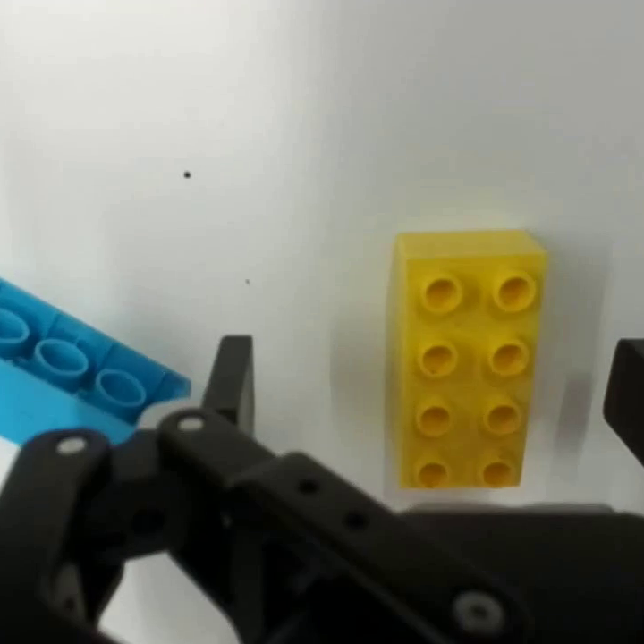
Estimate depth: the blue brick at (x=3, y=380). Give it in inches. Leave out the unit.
5.9
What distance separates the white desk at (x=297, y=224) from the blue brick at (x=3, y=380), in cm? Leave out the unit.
7.8
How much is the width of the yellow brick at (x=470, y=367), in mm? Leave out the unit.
33
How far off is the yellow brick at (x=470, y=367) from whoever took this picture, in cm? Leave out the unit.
15.6
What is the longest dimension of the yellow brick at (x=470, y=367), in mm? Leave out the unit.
66
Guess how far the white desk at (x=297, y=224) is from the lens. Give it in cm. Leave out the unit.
16.5
